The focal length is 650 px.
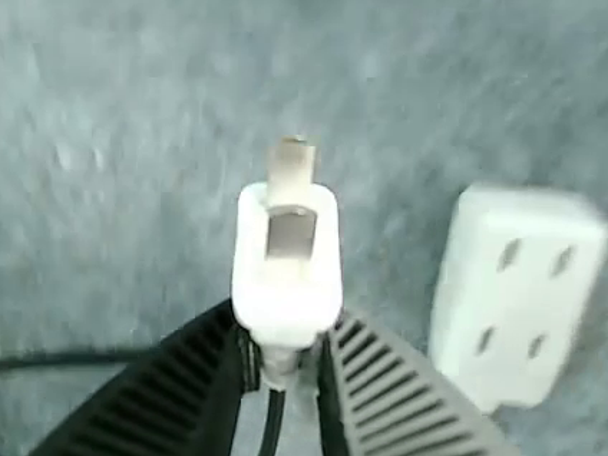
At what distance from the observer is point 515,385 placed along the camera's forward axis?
152mm

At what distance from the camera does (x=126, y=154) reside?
0.508ft

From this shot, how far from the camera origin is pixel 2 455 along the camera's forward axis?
0.638ft

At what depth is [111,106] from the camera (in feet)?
0.494

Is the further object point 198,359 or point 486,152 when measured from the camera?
point 486,152

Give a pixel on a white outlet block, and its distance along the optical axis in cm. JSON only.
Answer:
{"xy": [516, 290], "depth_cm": 14.2}

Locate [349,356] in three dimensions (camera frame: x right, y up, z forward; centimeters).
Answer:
(0.7, -2.1, 10.7)

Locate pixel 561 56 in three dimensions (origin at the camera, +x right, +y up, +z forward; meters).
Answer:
(0.056, 0.037, 0.141)

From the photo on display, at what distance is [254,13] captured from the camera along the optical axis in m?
0.140

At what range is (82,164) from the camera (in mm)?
157

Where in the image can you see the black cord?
(264, 445)

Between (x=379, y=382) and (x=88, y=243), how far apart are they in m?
0.095

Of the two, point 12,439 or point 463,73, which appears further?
point 12,439

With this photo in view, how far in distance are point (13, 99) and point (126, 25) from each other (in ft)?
0.111

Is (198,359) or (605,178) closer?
(198,359)

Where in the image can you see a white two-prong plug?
[288, 247]

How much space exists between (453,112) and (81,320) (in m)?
0.110

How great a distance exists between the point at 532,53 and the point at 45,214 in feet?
0.399

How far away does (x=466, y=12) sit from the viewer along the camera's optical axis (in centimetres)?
13.8

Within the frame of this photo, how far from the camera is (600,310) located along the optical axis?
0.539 ft
